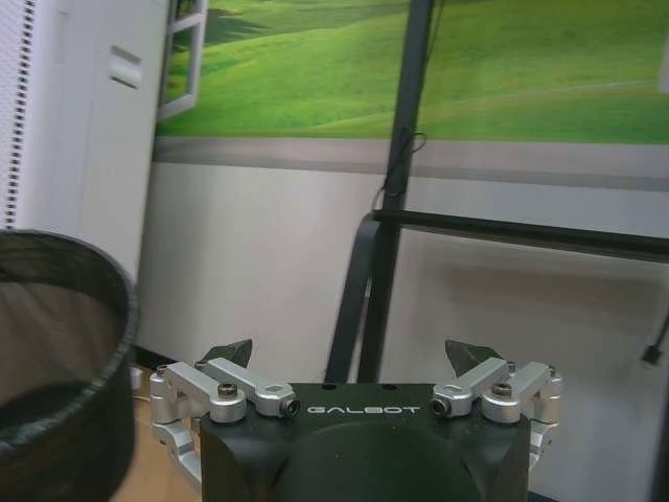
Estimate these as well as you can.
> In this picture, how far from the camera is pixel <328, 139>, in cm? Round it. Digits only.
106
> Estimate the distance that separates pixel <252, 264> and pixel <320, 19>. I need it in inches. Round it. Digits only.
27
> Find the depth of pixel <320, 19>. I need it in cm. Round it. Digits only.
107
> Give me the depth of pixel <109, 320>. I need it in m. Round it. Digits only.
0.41
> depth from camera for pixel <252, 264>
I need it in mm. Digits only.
1171
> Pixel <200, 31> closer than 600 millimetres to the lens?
No
